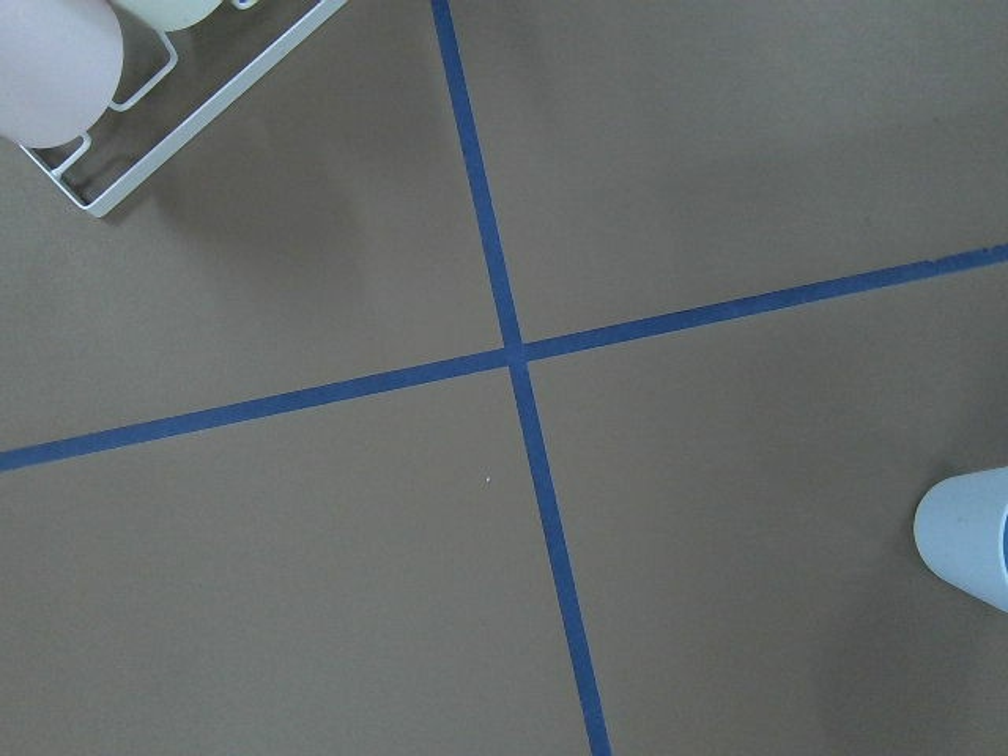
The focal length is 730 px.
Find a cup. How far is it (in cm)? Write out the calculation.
Position in the image: (961, 536)
Opposite edges: (960, 476), (960, 589)
Span in pixels = 589 − 476 = 113 px
Real span ≈ 5.4 cm
Depth = focal length × real span / span in pixels = 730 × 5.4 / 113 = 34.9 cm
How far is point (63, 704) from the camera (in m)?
0.37
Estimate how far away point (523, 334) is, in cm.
39.3
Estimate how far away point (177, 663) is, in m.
0.38
